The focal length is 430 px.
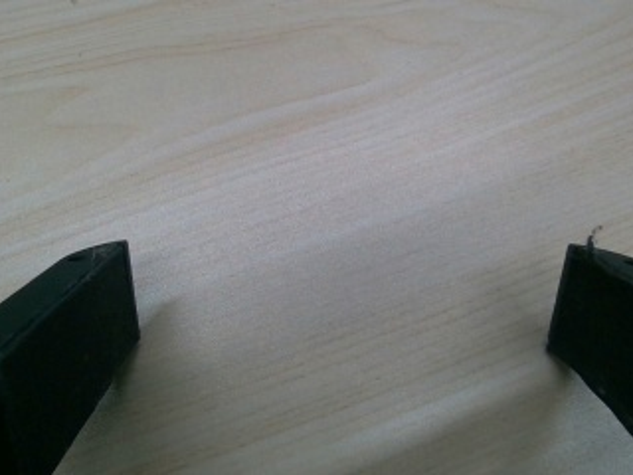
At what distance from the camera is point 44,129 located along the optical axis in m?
0.12

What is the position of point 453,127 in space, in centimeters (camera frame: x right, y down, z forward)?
(4.0, -3.2, 12.5)

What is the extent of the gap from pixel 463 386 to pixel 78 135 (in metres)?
0.12

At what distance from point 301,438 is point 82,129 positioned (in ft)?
0.34

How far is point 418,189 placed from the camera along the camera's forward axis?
116mm

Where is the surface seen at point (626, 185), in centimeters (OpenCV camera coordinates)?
(8.3, -1.4, 11.7)

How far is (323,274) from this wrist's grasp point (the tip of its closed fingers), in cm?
1.0

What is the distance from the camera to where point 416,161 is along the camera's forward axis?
11.9 cm

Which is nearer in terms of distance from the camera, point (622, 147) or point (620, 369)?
point (620, 369)

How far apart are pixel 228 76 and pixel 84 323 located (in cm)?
9.1

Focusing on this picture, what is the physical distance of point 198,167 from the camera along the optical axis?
0.12 meters

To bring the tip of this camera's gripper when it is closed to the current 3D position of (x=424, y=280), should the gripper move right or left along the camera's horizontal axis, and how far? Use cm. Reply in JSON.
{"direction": "right", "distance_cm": 1.9}

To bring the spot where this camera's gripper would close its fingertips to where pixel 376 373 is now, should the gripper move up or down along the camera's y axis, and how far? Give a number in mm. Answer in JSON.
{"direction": "down", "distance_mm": 22}

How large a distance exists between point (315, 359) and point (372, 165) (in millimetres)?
55

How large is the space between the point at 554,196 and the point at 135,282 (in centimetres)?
11.0

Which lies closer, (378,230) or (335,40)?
(378,230)

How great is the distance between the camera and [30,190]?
11.5 cm

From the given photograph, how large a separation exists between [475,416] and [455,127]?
7.7 cm

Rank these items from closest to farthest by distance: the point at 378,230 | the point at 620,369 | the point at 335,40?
the point at 620,369 < the point at 378,230 < the point at 335,40

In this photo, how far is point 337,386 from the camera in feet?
0.31

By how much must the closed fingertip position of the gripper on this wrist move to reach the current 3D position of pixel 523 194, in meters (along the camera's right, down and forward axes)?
(0.048, -0.019, 0.001)

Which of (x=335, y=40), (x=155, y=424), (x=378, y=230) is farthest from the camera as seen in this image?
(x=335, y=40)

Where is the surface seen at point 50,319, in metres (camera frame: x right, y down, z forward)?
(-0.039, 0.012, 0.062)

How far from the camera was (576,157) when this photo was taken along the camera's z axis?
0.12 metres

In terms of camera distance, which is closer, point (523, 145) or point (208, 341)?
point (208, 341)

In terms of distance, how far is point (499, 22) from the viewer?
145 mm

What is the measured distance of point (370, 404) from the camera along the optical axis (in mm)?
92
